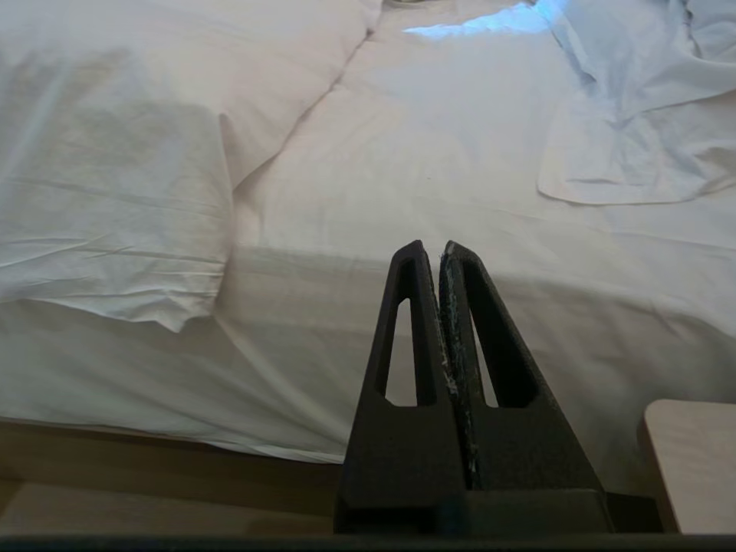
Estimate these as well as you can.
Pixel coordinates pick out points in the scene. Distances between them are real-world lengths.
* **range the spot at pixel (333, 419) to the spot at pixel (186, 364):** 0.138 meters.
* **lens-to-spot at pixel (186, 364) distance:** 0.449 meters.
* **camera range to the spot at pixel (333, 419):** 0.451 meters.
* **distance camera to the spot at pixel (507, 180):** 0.401 meters.
* **measured depth of the spot at pixel (158, 166):** 0.376 meters.
* **the spot at pixel (158, 166) ↔ the spot at pixel (296, 339) distance:** 0.166 meters.
